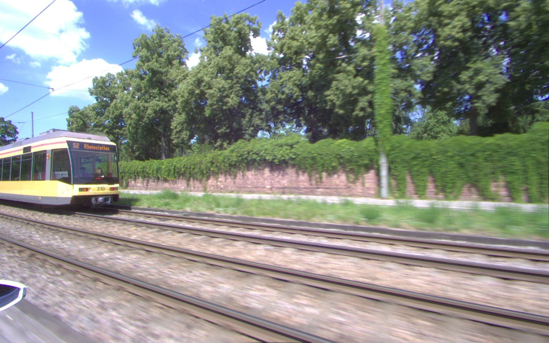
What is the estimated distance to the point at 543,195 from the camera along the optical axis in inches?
423

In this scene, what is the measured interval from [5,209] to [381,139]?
62.9ft

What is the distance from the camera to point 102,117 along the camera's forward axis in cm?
3846

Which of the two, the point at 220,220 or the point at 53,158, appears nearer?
the point at 220,220

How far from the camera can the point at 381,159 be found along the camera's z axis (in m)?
13.7

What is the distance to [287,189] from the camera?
58.2 ft

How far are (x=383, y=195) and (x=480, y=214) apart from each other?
252 inches

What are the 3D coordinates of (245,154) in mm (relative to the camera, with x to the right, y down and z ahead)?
(-1984, -1470, 19074)

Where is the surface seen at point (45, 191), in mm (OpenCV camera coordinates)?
(-9830, 626, 12001)

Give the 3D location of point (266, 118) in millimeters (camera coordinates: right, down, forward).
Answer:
(-740, -5006, 25142)

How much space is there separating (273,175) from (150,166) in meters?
14.0

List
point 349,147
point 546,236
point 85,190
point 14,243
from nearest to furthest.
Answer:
point 546,236 < point 14,243 < point 85,190 < point 349,147

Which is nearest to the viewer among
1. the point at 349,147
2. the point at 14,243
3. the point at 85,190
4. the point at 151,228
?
the point at 14,243

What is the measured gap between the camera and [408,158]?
13.4 m

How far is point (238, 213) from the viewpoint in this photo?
10102mm

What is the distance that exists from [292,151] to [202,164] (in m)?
8.36

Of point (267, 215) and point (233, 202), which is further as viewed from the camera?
point (233, 202)

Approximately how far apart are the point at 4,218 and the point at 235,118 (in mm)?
15537

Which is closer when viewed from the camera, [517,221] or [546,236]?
[546,236]

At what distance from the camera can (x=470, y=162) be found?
39.3 ft

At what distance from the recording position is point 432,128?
46.9 metres

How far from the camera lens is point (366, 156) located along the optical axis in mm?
14521

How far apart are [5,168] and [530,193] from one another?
25.4 meters
